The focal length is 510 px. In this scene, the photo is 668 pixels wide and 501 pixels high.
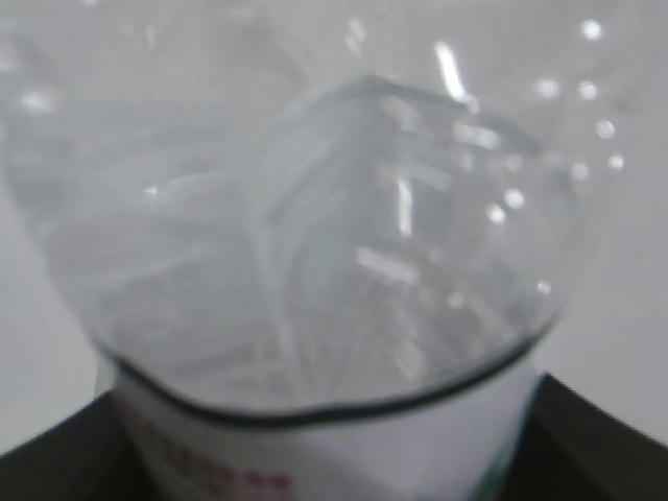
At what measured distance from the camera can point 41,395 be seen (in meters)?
0.38

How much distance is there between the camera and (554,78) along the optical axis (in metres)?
0.40

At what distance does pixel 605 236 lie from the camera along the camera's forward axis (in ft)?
1.18

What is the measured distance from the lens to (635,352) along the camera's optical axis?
33.5 centimetres

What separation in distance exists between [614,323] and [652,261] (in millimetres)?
47

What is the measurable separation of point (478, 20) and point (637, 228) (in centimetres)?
19.9

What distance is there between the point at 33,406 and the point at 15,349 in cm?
4.9

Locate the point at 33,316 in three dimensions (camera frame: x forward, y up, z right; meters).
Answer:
(0.374, -0.061, -0.219)

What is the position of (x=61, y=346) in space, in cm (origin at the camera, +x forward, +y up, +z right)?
(40.1, -8.9, -21.4)

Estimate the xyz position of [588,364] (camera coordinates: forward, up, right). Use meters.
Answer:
(0.347, -0.089, 0.169)

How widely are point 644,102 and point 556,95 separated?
0.06 m

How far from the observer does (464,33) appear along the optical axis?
1.342 feet

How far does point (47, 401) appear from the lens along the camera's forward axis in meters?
0.39

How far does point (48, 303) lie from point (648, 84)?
465 millimetres

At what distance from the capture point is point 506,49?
0.41 m

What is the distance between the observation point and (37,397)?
379 mm

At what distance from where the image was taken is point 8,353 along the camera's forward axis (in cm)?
35.3

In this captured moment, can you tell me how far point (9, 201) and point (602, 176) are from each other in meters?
0.41
